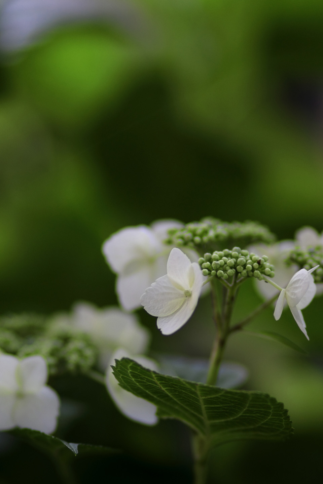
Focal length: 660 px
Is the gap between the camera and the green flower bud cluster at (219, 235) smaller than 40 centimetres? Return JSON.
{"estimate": true}

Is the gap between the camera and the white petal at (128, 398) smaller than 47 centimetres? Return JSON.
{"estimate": true}

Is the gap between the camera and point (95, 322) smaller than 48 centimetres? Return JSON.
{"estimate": true}

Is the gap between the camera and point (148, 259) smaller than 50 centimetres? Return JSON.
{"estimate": true}

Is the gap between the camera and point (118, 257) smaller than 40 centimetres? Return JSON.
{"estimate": true}

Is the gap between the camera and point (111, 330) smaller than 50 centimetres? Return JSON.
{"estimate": true}

